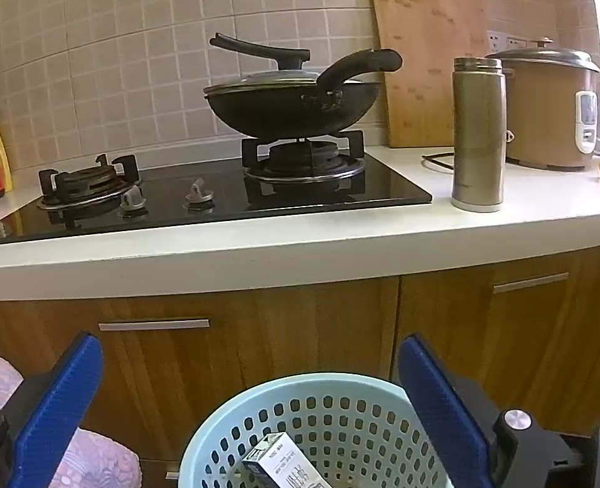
The spot at (438, 194) sits 511 mm from the camera.
Measured point to point, the spot at (189, 227) and the spot at (521, 91) are 651 mm apart.
The range offset of the spot at (16, 154) beyond the spot at (327, 184) is 291 mm.
